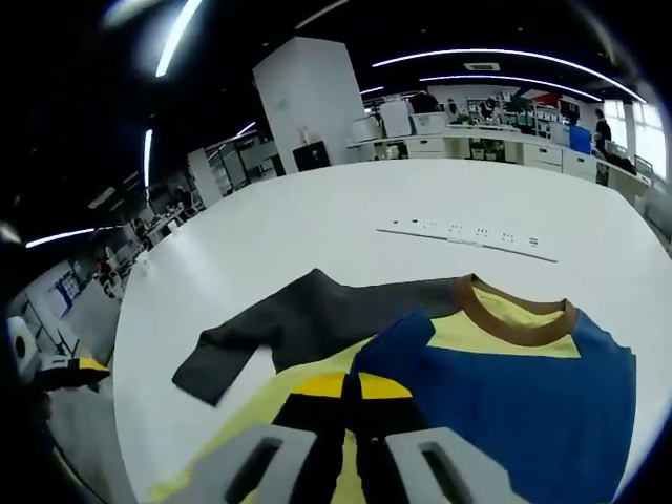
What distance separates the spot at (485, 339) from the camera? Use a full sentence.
In camera coordinates, the spot at (485, 339) has a depth of 0.156m.
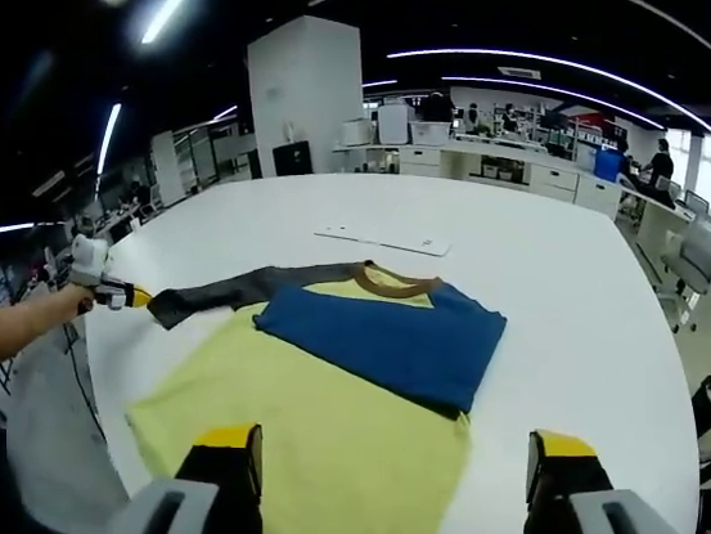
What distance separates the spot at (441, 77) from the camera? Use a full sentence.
In camera coordinates, the spot at (441, 77) has a depth of 4.786m.
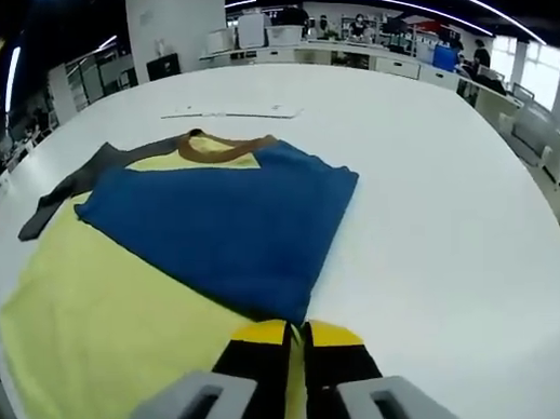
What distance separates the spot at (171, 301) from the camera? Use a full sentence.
In camera coordinates, the spot at (171, 301) has a depth of 0.128m.
